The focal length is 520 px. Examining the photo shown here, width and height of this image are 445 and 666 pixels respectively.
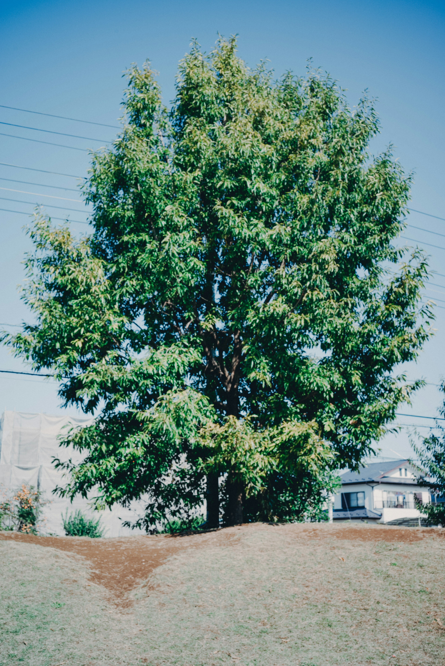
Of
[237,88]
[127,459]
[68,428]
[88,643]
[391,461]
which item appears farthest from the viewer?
[391,461]

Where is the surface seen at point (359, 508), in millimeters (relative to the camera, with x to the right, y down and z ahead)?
(11347, 14504, 43312)

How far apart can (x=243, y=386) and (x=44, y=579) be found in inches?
289

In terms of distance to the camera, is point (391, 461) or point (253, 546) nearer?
point (253, 546)

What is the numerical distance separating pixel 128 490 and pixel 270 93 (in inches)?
463

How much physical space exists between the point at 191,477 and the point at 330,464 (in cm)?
402

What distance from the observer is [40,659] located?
636cm

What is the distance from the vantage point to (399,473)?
4672cm

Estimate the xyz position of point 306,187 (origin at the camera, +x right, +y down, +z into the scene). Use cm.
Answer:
(224, -388, 1393)

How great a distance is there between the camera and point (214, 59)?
1537cm

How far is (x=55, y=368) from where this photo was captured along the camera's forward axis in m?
12.1

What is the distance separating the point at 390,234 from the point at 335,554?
8.32 meters

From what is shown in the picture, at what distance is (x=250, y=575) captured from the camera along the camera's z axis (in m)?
9.41

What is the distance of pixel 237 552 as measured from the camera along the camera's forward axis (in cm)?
1063

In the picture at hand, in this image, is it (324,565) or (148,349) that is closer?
(324,565)

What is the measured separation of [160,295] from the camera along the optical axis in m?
13.0

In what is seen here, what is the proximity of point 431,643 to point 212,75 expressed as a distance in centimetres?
1398

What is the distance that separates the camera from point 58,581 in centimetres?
915

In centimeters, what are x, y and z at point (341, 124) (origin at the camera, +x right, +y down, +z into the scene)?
(334, -588, 1472)

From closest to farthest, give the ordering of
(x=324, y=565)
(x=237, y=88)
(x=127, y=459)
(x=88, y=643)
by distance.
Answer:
(x=88, y=643), (x=324, y=565), (x=127, y=459), (x=237, y=88)

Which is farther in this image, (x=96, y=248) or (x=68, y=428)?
(x=68, y=428)

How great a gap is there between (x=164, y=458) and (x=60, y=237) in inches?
240

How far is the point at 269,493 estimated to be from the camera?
14344 mm
